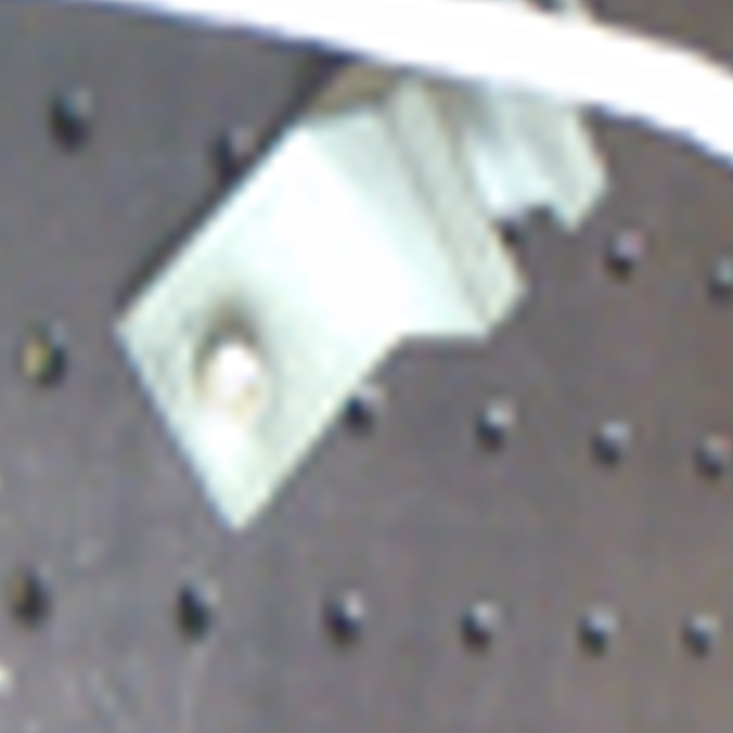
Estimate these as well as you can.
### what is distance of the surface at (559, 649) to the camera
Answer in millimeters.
226 millimeters

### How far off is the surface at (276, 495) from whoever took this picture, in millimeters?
201 millimeters

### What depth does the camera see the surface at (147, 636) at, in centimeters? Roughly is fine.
19 centimeters

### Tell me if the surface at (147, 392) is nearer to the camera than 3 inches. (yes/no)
no

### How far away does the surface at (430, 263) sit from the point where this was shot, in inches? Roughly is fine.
7 inches

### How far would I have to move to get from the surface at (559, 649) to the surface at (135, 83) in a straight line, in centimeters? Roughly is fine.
10 centimeters

